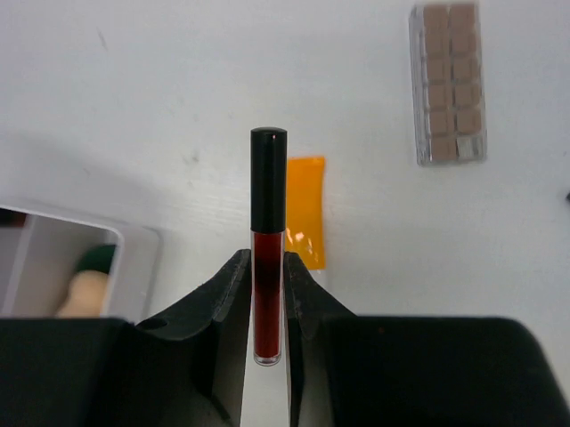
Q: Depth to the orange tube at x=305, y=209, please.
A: 28.5 centimeters, roughly.
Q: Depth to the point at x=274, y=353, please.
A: 13.7 centimeters, roughly.
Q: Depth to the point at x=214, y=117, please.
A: 30.5 centimeters, roughly.
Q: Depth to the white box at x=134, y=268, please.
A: 25.5 centimeters, roughly.
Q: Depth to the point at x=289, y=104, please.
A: 30.2 centimeters, roughly.
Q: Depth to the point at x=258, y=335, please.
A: 13.6 centimeters, roughly.
